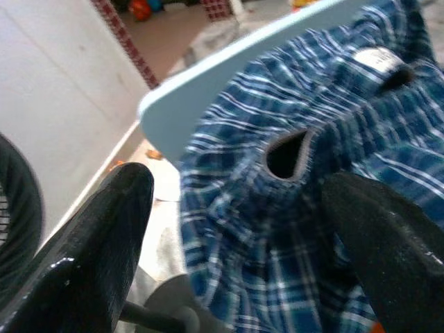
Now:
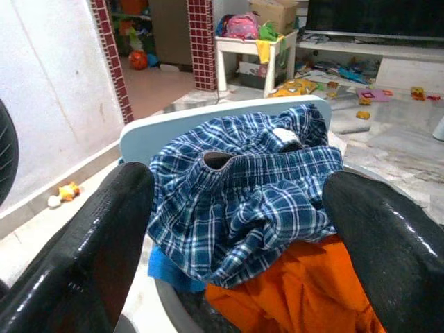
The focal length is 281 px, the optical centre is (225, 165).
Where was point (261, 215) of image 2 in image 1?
hidden
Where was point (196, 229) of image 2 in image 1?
[279, 267]
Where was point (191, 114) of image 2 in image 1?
[215, 63]
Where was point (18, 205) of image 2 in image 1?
[81, 197]
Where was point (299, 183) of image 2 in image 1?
[431, 141]
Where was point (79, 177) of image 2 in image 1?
[125, 154]
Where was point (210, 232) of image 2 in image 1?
[304, 271]
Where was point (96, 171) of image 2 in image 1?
[138, 143]
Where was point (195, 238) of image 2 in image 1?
[282, 283]
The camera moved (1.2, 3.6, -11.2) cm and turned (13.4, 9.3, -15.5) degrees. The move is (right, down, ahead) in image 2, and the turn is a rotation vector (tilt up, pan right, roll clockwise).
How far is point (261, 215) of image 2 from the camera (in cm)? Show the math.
In image 1: hidden, so can't triangulate
Estimated depth ~ 22.4 cm
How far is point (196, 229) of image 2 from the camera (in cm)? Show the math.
In image 1: (279, 267)
Lens distortion: small
Corrected for the turn = (279, 267) rotated by (-13.4, -9.3, 15.5) degrees = (195, 354)
Disparity in y = 354 - 229 = 125 px
Pixels from centre = 354 - 165 = 189 px
Depth = (focal length * move down - pixels from centre * move ahead) / disparity = (281 * 3.6 - 189 * (-11.2)) / 125 = (1011.6 - (-2116.8)) / 125 = 3128.4 / 125 = 25.0 cm
